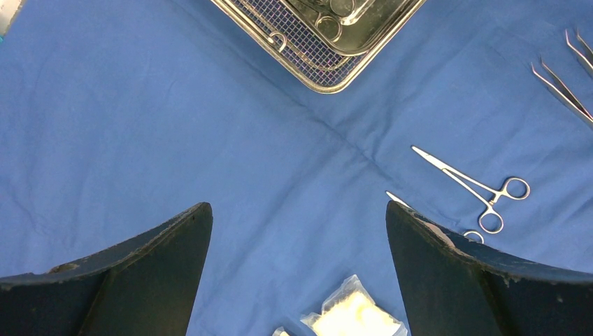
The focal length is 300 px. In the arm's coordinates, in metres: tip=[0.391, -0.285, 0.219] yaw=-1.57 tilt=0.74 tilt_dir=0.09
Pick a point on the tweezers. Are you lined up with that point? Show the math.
Tweezers: pixel (559, 89)
Spot straight below the gripper: (313, 159)
Offset right in the picture: about 0.260 m
Offset up in the picture: about 0.075 m
Picture right, in the arm's axes = (cos(yaw), sin(yaw)) = (cos(-1.57), sin(-1.57)) = (0.001, -1.000)
Picture up, in the arm's axes = (-sin(yaw), cos(yaw)) = (1.000, 0.001)
Move = offset right * picture right + offset up * picture up = 0.260 * (0.001, -1.000) + 0.075 * (1.000, 0.001) = (0.075, -0.260) m
Target = tip + move = (0.391, -0.285) + (0.075, -0.260) = (0.466, -0.545) m
Distance to move = sqrt(0.075^2 + (-0.260)^2) = 0.271 m
Lined up (within 0.02 m)? 0.271 >= 0.02, so no
